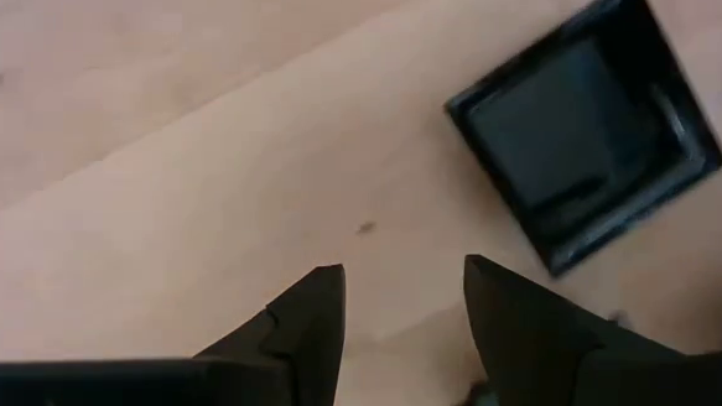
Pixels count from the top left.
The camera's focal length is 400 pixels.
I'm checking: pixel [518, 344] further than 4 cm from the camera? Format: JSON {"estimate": true}
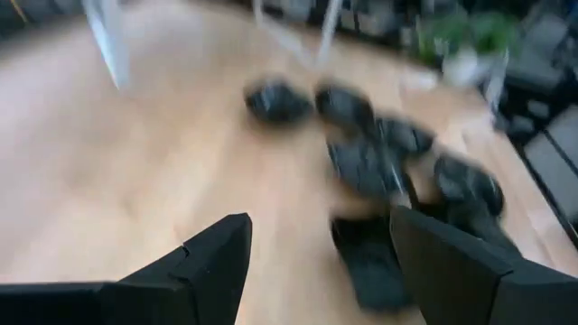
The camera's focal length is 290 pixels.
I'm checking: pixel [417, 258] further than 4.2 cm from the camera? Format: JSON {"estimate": true}
